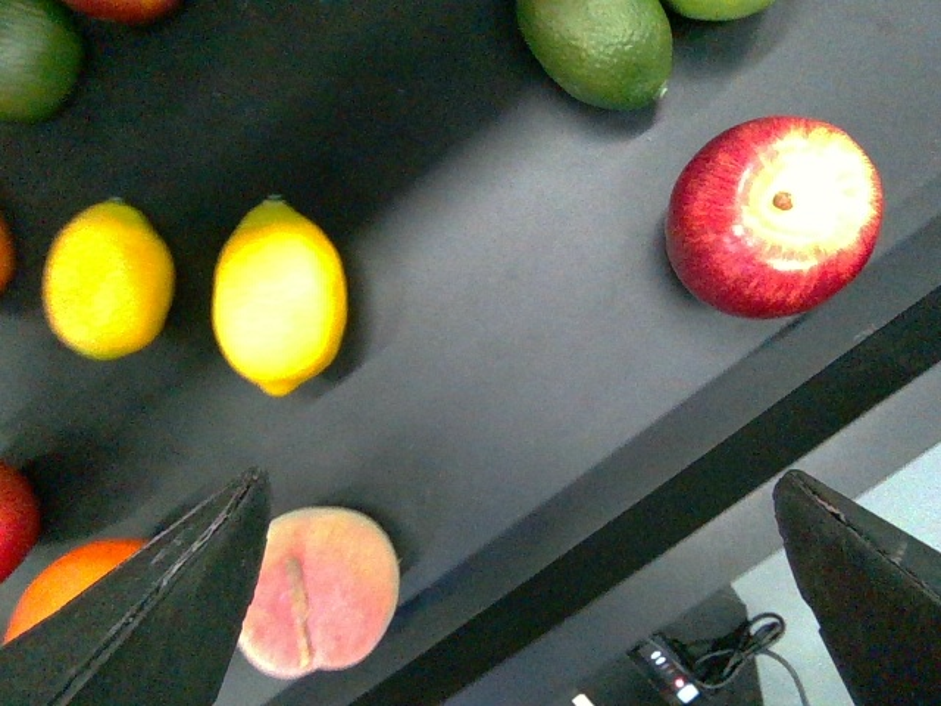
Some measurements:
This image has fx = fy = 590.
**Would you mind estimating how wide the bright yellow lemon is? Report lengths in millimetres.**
roughly 74mm

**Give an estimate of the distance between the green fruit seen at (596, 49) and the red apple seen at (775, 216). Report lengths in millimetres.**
It's about 116mm.

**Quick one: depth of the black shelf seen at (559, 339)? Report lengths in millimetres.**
Approximately 310mm.

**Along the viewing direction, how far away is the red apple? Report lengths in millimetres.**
Its depth is about 218mm.

